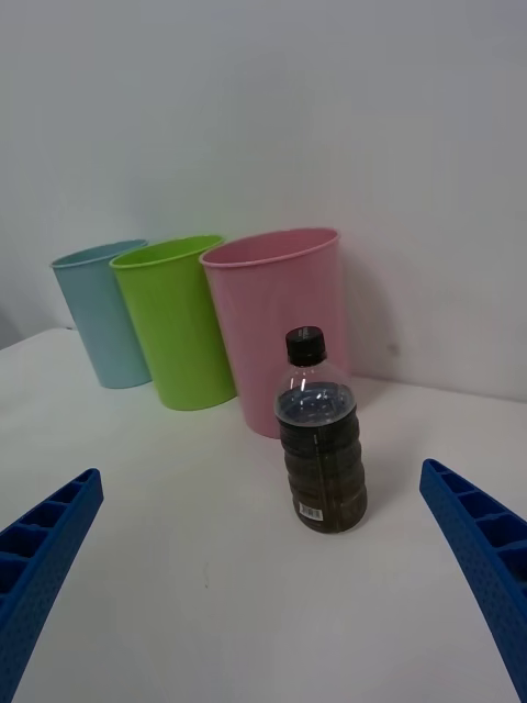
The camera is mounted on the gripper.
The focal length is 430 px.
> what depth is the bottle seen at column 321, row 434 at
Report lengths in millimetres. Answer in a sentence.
The camera is separated from the bottle seen at column 321, row 434 by 337 mm.
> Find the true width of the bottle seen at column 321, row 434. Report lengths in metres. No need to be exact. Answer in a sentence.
Measured across, the bottle seen at column 321, row 434 comes to 0.06 m.
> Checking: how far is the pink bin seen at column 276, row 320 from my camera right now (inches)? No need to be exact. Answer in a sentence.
The camera sees the pink bin seen at column 276, row 320 at a depth of 18 in.
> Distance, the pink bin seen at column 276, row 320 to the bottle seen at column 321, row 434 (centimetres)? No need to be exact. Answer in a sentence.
A straight line from the pink bin seen at column 276, row 320 to the bottle seen at column 321, row 434 would be 15 cm long.
